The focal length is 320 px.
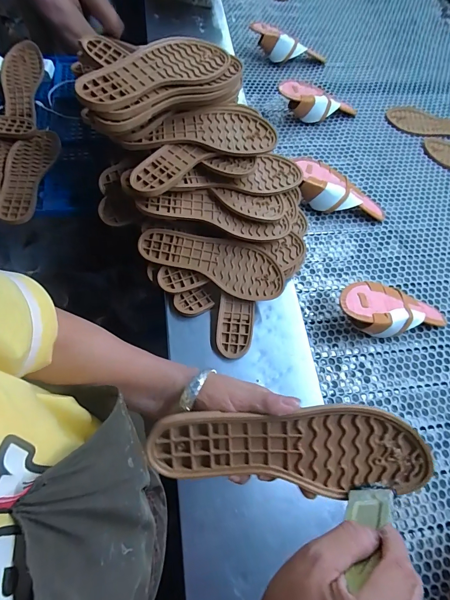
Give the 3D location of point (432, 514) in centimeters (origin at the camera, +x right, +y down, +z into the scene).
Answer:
(30.3, 31.4, 46.4)

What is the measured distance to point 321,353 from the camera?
0.559 m

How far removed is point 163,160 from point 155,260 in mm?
157

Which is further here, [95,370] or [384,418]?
[95,370]

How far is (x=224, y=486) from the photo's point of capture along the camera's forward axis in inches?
18.00

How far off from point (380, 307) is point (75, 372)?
0.463m

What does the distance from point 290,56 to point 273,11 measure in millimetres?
257

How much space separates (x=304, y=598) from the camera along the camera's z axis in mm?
188

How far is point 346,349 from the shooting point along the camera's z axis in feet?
1.855

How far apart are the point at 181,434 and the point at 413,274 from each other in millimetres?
570

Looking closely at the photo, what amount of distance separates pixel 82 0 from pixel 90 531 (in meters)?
1.360

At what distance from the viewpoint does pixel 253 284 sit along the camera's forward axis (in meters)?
0.527

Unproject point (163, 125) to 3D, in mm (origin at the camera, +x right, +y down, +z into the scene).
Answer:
(-98, -280, 507)

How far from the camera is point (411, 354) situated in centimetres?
56.8

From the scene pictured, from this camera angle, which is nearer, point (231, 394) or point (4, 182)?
point (231, 394)

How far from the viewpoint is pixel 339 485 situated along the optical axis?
0.289 meters

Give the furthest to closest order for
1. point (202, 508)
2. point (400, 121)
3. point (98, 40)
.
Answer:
point (400, 121), point (98, 40), point (202, 508)

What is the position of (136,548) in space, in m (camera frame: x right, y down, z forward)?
(-0.070, 0.196, 0.250)

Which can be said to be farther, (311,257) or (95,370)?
(311,257)

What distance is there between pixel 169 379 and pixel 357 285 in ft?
1.223

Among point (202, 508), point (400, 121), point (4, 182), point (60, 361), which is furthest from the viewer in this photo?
point (400, 121)

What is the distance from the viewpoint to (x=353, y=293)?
52.8 centimetres

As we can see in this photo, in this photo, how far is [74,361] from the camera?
317 millimetres
